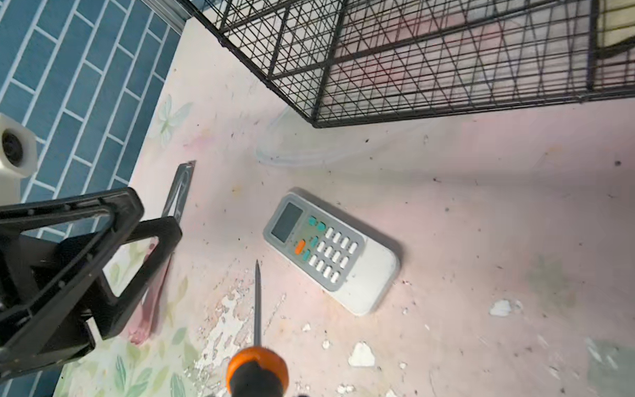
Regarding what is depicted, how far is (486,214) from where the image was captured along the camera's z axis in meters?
0.279

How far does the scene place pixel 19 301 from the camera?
0.127 meters

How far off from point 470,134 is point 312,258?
0.157 m

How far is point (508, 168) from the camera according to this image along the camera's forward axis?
28.3 cm

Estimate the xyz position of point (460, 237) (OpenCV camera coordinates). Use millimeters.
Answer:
(100, 27, 281)

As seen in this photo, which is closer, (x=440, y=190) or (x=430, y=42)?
(x=440, y=190)

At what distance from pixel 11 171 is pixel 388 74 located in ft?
1.040

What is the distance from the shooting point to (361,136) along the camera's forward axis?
14.15 inches

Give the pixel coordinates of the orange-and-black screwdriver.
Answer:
[258, 368]

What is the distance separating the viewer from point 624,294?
0.229 m

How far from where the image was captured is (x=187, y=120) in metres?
0.547

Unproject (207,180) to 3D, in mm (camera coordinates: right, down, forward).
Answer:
(-151, -22, 465)

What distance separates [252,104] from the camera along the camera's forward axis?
470mm

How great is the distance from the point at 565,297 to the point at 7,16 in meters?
0.731

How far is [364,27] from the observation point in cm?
40.5

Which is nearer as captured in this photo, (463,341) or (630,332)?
(630,332)

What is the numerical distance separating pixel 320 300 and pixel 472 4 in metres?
0.277

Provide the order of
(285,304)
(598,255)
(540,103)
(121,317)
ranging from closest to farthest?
(121,317) < (598,255) < (540,103) < (285,304)
